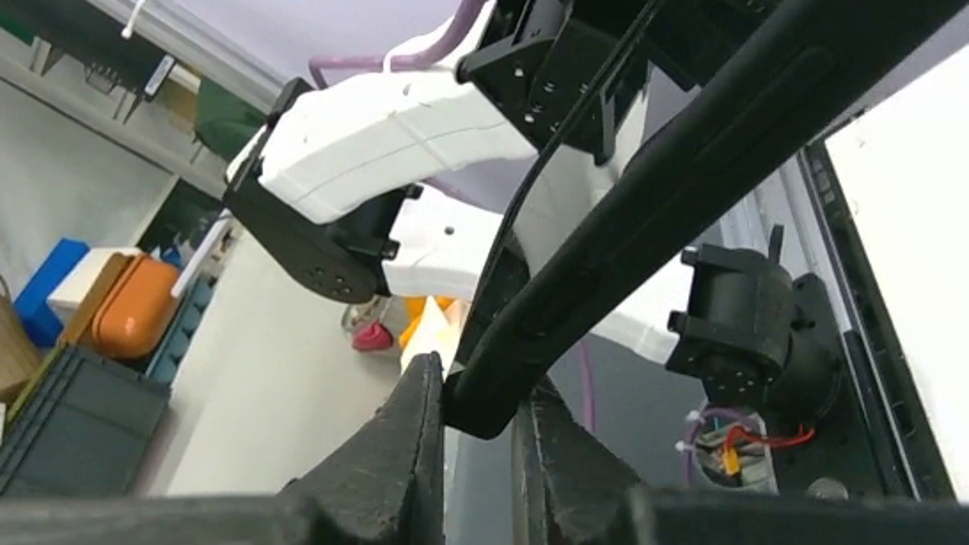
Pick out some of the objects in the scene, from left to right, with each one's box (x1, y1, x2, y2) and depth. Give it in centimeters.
blue box: [14, 238, 91, 348]; 226.3 cm
orange case: [92, 256, 179, 359]; 224.9 cm
red object: [351, 321, 396, 351]; 272.9 cm

